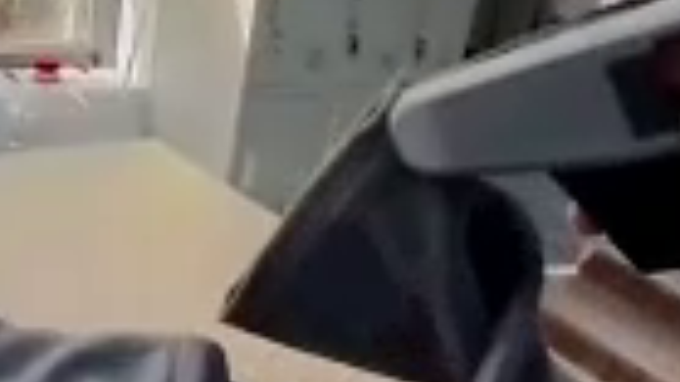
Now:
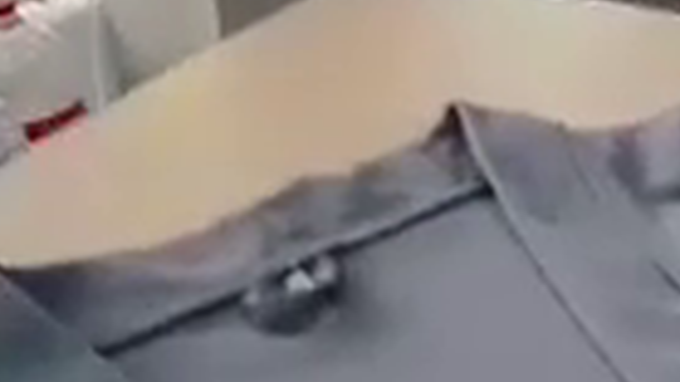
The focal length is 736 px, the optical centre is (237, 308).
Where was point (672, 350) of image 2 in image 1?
out of view
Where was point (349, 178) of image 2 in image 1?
out of view
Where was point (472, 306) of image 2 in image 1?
out of view
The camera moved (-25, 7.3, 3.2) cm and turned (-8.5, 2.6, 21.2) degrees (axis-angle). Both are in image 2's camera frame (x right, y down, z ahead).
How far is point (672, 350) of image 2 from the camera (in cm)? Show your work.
In image 1: out of view, so can't triangulate
Depth by eye ~ 18.4 cm
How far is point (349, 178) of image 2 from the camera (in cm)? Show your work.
In image 1: out of view, so can't triangulate
Depth by eye ~ 27.4 cm
